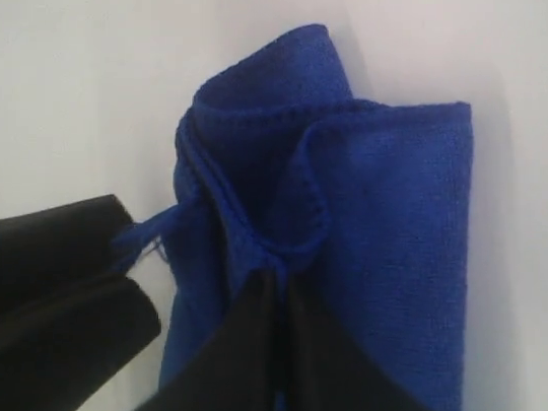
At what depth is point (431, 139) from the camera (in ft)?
0.424

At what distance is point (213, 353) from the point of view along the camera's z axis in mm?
82

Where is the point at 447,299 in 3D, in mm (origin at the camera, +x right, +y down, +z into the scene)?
(43, 23, 125)

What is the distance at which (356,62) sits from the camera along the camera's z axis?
158 mm

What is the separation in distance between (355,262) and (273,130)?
4.5 cm

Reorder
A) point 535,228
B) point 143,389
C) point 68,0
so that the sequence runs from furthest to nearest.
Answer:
point 68,0
point 143,389
point 535,228

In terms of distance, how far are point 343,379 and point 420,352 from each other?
0.058 m

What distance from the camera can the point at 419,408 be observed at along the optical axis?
0.223ft

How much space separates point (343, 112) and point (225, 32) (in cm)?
7.9

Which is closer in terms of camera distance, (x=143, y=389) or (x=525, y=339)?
(x=525, y=339)

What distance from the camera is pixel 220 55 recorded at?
20.0 centimetres

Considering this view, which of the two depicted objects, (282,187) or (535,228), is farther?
(282,187)

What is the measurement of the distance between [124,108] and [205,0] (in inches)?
2.82

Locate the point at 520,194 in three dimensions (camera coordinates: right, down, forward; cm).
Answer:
(6.2, -0.3, 12.6)

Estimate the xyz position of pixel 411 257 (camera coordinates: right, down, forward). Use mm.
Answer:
(35, 13, 128)

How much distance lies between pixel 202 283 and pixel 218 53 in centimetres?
9.9

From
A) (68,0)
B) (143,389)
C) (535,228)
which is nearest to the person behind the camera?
(535,228)

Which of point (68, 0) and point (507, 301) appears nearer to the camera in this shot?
point (507, 301)

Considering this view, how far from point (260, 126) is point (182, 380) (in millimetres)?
87

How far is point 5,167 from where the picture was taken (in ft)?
1.126

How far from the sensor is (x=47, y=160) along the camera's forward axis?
0.302m

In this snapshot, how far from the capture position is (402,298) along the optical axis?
0.420 ft

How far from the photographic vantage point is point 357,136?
0.454 ft
